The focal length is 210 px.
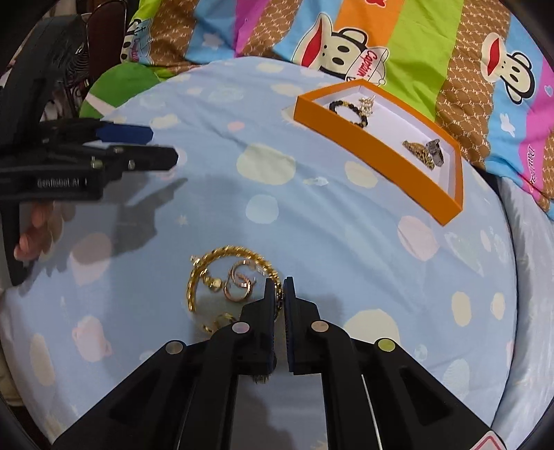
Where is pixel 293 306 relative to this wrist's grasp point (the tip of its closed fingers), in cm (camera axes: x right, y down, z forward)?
(0.6, -0.3, -3.5)

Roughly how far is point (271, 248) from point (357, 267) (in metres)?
0.062

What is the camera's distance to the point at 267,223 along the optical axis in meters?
0.152

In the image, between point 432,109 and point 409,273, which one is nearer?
point 409,273

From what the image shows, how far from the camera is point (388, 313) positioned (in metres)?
0.128

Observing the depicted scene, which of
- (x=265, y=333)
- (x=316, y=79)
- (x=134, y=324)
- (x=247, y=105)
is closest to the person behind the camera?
(x=265, y=333)

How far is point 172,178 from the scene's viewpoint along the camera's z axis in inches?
6.48

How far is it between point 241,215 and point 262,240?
0.025m

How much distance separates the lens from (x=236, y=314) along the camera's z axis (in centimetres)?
12.0

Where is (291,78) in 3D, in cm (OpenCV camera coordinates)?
(2.1, -26.4, 29.6)

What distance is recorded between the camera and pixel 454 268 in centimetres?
15.2

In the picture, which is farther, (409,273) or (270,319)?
(409,273)

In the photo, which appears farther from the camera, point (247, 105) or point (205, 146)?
point (247, 105)

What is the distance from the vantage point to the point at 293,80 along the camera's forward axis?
0.290 metres

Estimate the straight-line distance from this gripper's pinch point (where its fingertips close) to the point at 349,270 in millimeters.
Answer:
50

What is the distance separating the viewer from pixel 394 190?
0.614ft

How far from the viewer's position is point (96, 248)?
0.413ft

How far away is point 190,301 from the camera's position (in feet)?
0.392

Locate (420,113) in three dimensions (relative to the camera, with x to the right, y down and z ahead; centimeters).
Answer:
(23.9, -20.1, 26.1)

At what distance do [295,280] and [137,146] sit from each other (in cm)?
13.5

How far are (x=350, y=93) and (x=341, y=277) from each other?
1.018 feet

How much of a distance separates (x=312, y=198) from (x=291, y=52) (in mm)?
447

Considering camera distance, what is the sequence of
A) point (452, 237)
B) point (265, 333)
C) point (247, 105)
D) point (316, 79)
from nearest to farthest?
point (265, 333)
point (452, 237)
point (247, 105)
point (316, 79)

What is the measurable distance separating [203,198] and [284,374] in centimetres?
13.5

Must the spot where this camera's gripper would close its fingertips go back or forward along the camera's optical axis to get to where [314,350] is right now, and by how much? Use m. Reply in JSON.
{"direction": "back", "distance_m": 0.059}

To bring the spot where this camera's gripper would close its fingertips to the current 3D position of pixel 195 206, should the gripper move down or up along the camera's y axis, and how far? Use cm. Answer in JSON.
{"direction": "up", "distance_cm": 5.7}

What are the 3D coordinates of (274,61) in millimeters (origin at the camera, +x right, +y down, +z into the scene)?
(-9, -357, 342)
